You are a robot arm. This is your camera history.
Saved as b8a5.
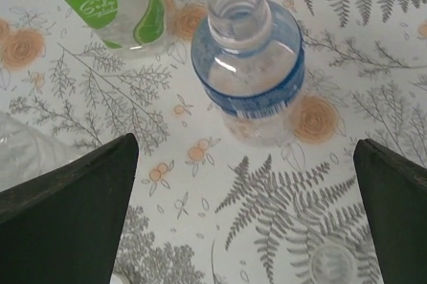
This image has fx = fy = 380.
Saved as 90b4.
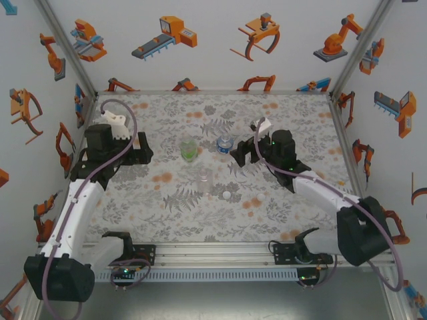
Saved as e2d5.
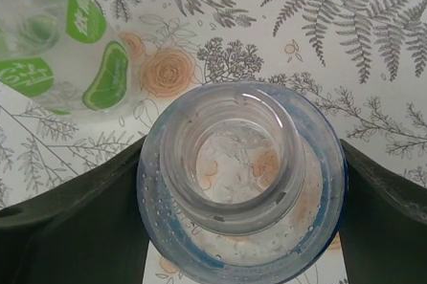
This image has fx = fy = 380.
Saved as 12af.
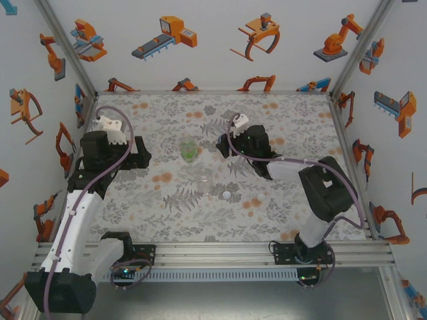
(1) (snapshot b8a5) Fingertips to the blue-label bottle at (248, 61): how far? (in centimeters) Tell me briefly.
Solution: Roughly 5.6 cm.
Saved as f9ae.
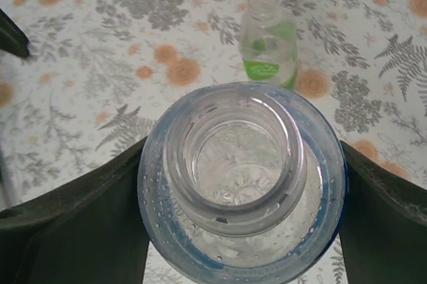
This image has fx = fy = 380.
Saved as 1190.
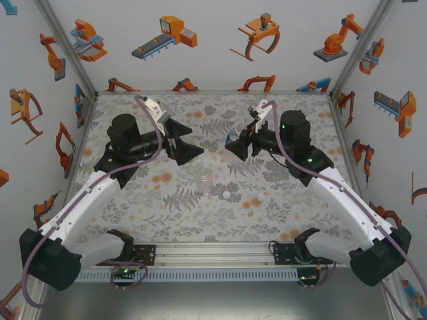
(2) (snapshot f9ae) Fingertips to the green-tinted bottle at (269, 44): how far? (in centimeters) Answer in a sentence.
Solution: The green-tinted bottle at (269, 44) is 23.4 cm away.
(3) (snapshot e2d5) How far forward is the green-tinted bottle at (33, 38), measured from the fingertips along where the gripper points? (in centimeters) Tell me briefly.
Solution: Approx. 4.9 cm.
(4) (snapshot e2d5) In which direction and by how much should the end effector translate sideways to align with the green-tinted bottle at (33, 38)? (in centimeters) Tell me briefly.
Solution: 9.8 cm to the left or so.
